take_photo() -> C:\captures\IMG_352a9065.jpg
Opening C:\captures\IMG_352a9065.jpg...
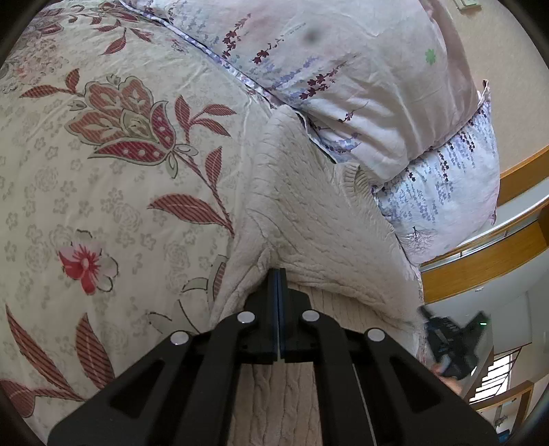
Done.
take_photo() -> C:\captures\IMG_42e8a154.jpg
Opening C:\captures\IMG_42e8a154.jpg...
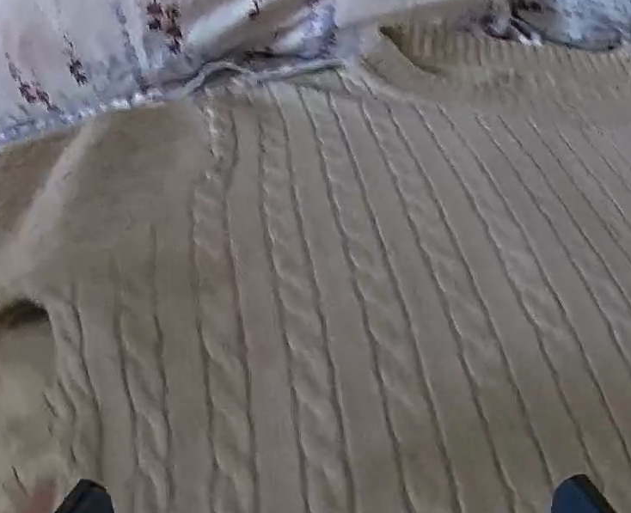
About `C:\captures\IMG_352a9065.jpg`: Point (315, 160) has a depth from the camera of 21.5 centimeters.
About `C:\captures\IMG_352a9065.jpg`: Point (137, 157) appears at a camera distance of 9.2 centimeters.
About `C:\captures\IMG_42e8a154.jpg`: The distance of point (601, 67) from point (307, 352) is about 30.1 centimeters.
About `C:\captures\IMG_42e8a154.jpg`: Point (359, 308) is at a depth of 17.8 centimeters.
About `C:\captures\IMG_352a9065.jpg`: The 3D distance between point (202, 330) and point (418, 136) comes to 36.2 centimeters.
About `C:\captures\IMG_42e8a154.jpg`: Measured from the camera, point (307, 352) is 16.7 centimeters away.
